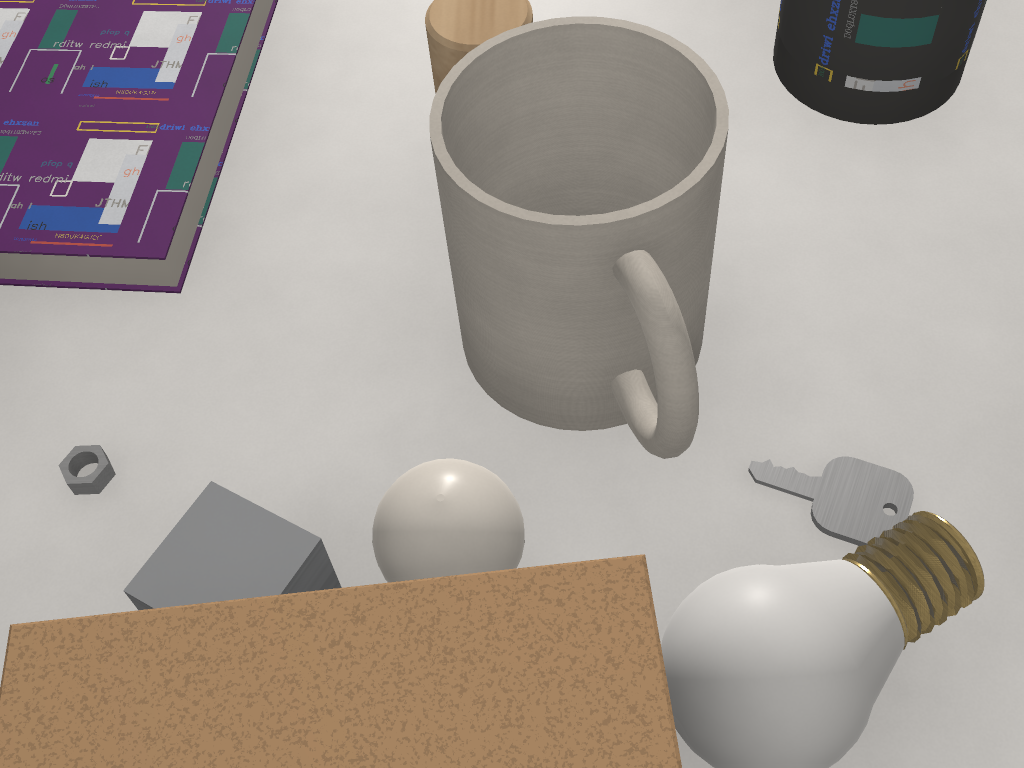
**Which is closer: the mug seen at <568, 275>, the point at <237, 432>?**
The mug seen at <568, 275>

**How far is the key seen at <844, 496> located from the ball seen at <447, 523>?**
4.5 in

**quick check: the bulb seen at <808, 644> or the point at <526, 286> closer to cam?**
The bulb seen at <808, 644>

**How far away from the viewer does the key seen at <844, 496> sit?**
13.0 in

**What's farther from the viewpoint: the ball seen at <447, 523> or the point at <187, 191>?**
The point at <187, 191>

**How much further away from here is the point at <176, 41> than the point at <569, 615>?**
8.2 in

**Kindly provide the distance between the bulb seen at <808, 644> and the mug seen at <568, 275>.**
4.1 in

